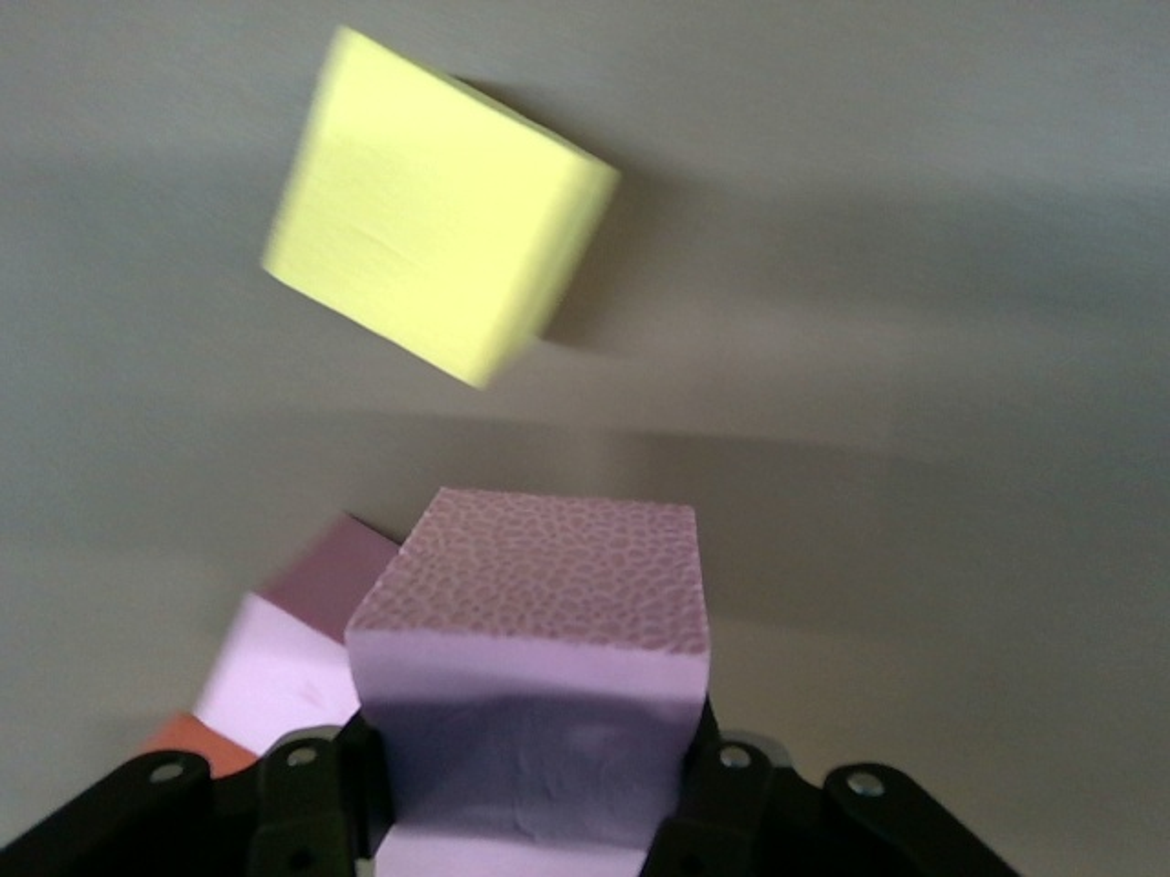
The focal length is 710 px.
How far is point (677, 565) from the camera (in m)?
0.14
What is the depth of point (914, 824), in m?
0.10
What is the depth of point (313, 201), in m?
0.16
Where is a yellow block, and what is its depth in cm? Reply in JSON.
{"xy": [436, 220], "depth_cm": 16.2}
